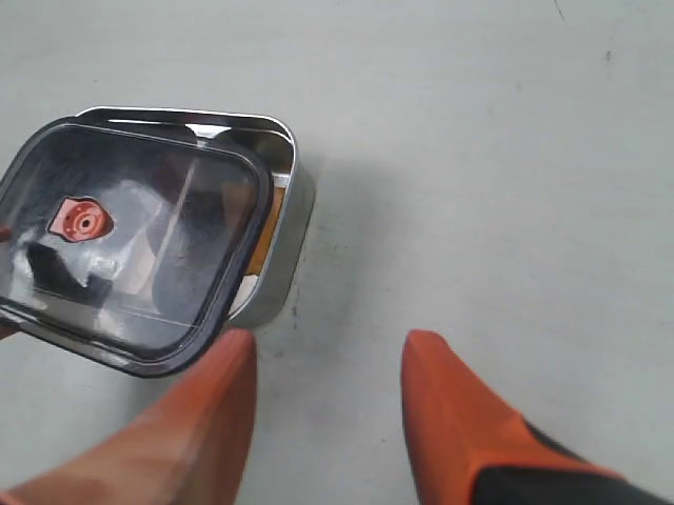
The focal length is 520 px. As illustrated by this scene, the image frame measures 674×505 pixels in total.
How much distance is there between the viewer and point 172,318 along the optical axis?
262 mm

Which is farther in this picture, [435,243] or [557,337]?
[435,243]

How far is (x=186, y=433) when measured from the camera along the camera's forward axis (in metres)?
0.074

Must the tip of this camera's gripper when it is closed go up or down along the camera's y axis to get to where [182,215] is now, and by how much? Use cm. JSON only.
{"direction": "up", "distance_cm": 4.0}

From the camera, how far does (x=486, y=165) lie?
13.87 inches

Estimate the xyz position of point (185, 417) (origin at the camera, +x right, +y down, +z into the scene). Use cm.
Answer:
(-2.3, 2.8, 7.9)

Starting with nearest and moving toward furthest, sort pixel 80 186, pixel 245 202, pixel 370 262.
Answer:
pixel 245 202
pixel 80 186
pixel 370 262

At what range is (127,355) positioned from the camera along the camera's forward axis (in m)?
0.261

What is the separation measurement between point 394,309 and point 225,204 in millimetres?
131

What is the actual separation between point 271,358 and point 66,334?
130 millimetres

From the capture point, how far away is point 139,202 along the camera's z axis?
0.967 ft

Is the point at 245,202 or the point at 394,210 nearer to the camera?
the point at 245,202

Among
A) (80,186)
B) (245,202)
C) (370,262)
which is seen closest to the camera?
(245,202)

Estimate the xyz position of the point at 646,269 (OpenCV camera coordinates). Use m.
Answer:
(0.176, 0.022, 0.297)

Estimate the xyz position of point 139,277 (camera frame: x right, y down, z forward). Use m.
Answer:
(-0.104, 0.025, 0.276)

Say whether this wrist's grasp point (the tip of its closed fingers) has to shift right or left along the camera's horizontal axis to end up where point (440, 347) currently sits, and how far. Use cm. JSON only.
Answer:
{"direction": "right", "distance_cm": 2.2}

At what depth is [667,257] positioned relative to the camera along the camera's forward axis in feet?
0.968

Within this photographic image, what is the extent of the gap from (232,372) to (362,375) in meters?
0.247

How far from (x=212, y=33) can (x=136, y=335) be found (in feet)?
1.093

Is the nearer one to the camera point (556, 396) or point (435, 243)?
point (556, 396)

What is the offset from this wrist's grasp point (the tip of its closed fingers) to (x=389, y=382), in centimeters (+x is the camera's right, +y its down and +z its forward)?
(3.4, 6.2, 20.1)

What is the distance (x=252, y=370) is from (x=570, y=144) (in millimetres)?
297

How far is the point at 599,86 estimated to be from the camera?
345mm

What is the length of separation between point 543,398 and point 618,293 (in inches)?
2.89

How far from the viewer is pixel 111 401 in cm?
38.6

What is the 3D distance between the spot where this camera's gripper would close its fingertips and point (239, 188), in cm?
17.8

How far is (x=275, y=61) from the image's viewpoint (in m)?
0.454
